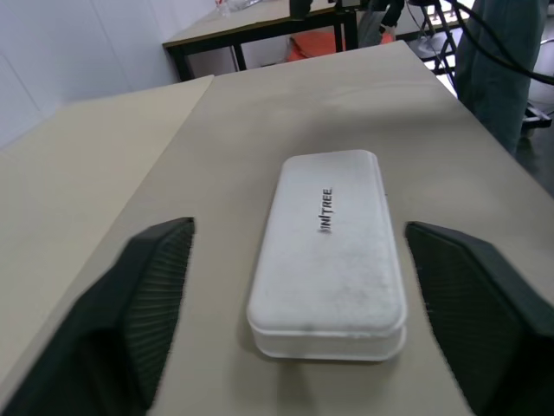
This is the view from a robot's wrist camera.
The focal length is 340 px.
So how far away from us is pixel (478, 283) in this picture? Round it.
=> Depth: 7 centimeters.
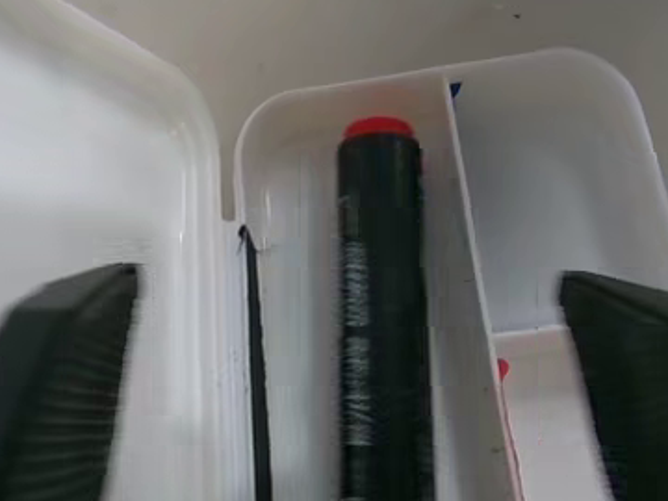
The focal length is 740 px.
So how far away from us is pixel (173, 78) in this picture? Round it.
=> Depth: 17 centimeters.
